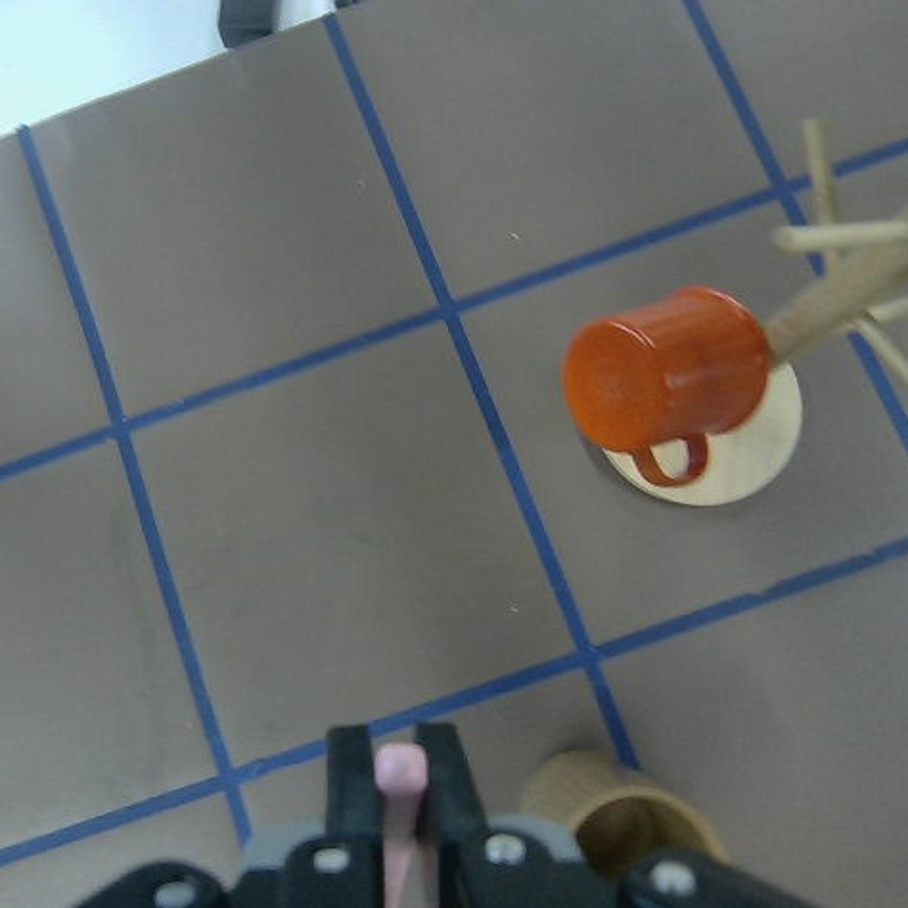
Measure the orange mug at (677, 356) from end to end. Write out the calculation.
Real size ≈ 9.5 cm
Endpoints: (602, 447), (729, 296)
Apparent size = sqrt((729 - 602)^2 + (447 - 296)^2) = 197 px
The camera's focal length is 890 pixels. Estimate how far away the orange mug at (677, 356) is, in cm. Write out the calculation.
Depth = focal length * real size / apparent size = 890 * 9.5 / 197 = 42.9 cm
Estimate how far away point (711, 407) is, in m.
0.422
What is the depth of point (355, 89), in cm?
63.6
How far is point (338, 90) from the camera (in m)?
0.637
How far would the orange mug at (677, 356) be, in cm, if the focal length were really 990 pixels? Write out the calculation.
Depth = focal length * real size / apparent size = 990 * 9.5 / 197 = 47.7 cm
